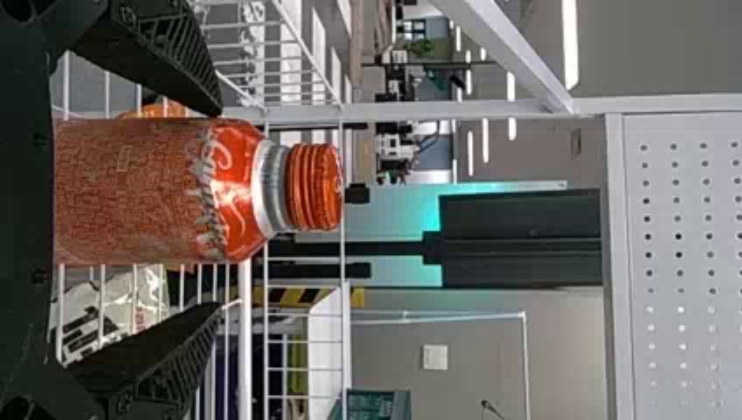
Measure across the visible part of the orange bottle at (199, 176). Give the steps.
Physical size ~ 5.8 cm
Edge pixels: (199, 118), (199, 261)
Size in the image = 261 - 118 = 143 px
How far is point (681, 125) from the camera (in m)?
0.338
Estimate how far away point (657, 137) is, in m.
0.339
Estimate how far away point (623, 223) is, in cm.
33.8
